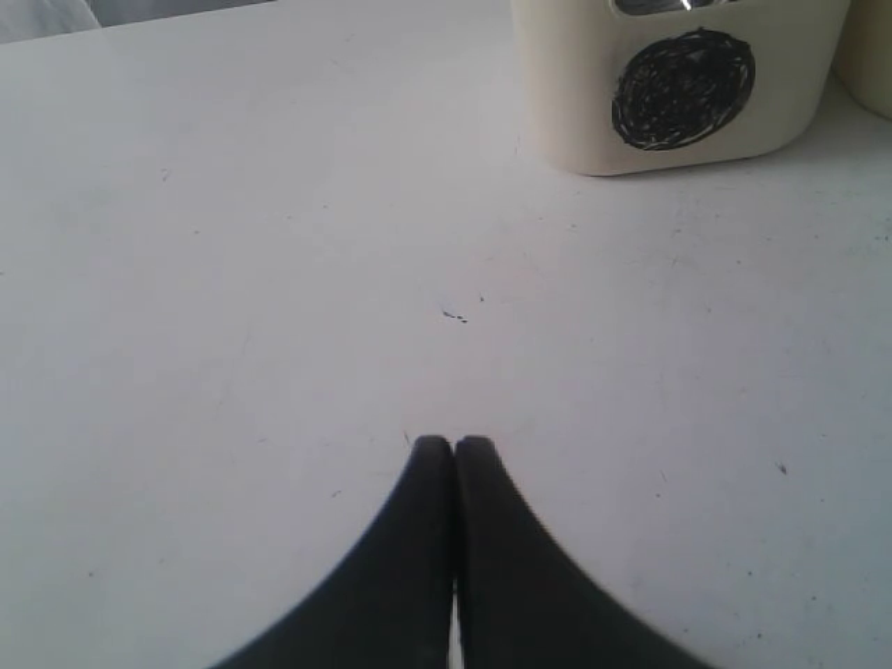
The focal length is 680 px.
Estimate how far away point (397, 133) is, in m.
0.447
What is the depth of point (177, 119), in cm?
50.9
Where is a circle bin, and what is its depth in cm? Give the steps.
Location: (558, 98)
Edges: (528, 88), (823, 88)
Apparent size = 823 - 528 = 295 px
True size ≈ 14.4 cm
Distance = focal length · true size / apparent size = 680 · 14.4 / 295 = 33.2 cm
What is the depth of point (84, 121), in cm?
52.9
